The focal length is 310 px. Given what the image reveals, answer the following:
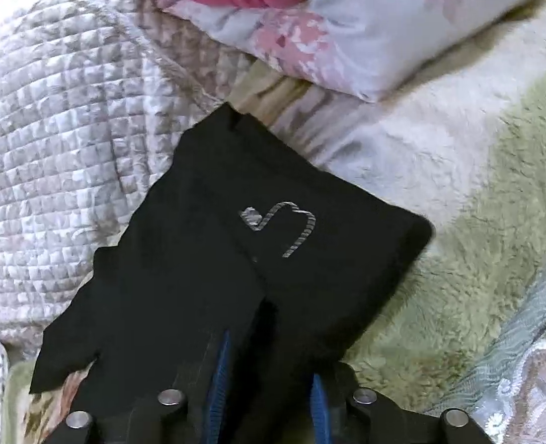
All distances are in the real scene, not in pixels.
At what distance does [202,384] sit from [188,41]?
1.627ft

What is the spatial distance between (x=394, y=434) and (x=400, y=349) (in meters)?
0.049

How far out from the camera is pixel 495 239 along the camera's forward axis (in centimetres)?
9.8

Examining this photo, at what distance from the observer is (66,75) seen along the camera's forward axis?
37.5 centimetres

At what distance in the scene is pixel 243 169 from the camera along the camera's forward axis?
8.73 inches

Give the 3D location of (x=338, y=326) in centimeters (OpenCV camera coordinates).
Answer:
(2.5, 3.9, 10.9)

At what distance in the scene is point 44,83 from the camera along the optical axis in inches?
14.30

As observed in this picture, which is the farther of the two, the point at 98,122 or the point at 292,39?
the point at 98,122

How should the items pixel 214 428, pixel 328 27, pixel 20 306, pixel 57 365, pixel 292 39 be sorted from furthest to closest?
pixel 20 306
pixel 57 365
pixel 292 39
pixel 328 27
pixel 214 428

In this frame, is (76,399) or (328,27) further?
(76,399)

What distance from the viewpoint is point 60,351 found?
373 mm

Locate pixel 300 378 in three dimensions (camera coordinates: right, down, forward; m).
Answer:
(0.011, 0.057, 0.104)

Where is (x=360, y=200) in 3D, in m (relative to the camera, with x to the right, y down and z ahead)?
(0.040, -0.011, 0.140)

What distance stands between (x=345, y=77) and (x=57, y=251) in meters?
0.567

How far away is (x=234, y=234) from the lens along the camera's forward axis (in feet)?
0.601

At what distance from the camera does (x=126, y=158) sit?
474mm

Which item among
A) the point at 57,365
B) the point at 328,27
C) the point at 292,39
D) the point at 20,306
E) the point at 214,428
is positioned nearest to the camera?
the point at 214,428

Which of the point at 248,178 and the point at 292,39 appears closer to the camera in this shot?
the point at 248,178

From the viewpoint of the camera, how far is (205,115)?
494 mm

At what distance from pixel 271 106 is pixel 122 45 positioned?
293 mm

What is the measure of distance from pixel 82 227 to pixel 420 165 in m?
0.542

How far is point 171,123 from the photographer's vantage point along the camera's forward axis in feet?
1.556

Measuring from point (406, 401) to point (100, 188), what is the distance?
0.522 m
